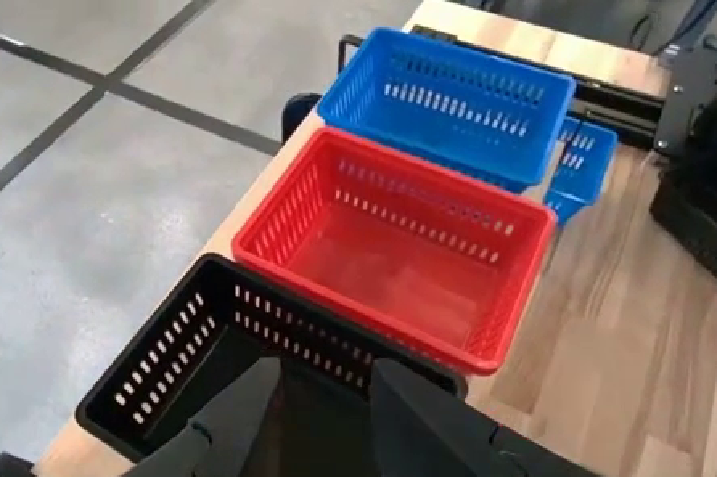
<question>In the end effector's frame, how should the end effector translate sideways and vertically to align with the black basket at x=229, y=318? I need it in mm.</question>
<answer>48 mm to the left, then 71 mm down.</answer>
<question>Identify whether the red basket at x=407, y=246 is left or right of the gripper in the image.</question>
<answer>Right.</answer>
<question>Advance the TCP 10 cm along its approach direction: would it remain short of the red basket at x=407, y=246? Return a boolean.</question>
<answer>True</answer>
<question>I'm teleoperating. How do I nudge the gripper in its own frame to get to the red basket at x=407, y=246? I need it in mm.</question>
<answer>76 mm to the right, then 42 mm down, then 274 mm forward.</answer>
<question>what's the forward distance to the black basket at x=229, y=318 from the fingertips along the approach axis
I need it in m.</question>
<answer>0.206 m.</answer>
